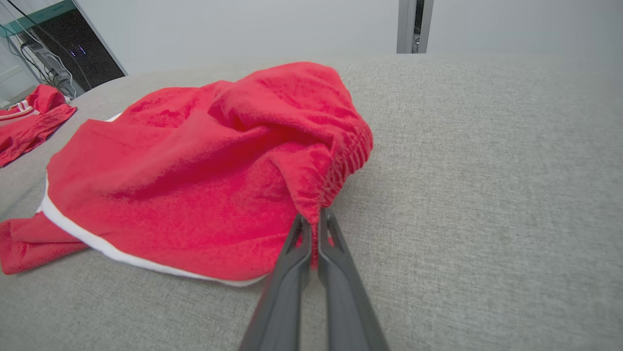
Prompt: does the camera sit more than 80 cm from the spot at pixel (135, 94)
Response: Nope

Prompt: Between the spot at pixel (197, 276) and the spot at pixel (53, 278), how much farther out is the latter, in centimeters?
Response: 3.3 cm

Prompt: Depth of the spot at pixel (221, 318) from the viewer, in centimeters?
Response: 12.8 cm

